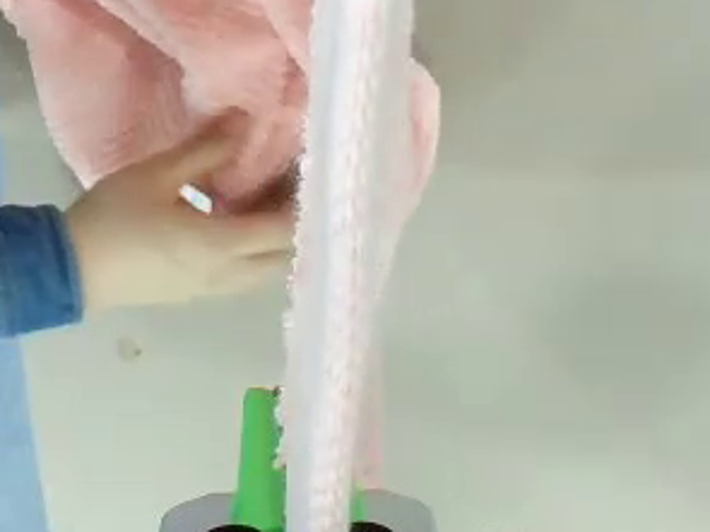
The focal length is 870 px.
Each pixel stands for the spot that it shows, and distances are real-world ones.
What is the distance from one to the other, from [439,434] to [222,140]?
26.3 cm

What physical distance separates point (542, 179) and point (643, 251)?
0.260 feet

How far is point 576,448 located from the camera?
588 mm

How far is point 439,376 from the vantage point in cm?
59.3

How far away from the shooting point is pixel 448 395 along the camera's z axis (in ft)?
1.956

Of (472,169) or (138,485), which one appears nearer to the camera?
(472,169)

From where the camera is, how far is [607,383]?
0.565m

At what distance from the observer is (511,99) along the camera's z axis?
0.517 metres

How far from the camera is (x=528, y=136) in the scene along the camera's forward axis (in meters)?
0.523

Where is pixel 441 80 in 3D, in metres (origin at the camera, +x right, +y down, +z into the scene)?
(0.054, -0.112, 0.523)

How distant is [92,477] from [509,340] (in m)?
0.374

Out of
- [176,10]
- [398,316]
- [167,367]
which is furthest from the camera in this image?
[167,367]

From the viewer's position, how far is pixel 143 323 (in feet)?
2.091

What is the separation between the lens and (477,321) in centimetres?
57.2

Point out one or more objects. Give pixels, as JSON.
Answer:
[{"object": "towel", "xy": [342, 97]}]

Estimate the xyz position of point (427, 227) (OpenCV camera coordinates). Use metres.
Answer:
(0.046, -0.024, 0.558)

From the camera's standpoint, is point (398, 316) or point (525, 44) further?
point (398, 316)

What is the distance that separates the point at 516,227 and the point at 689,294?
121 millimetres
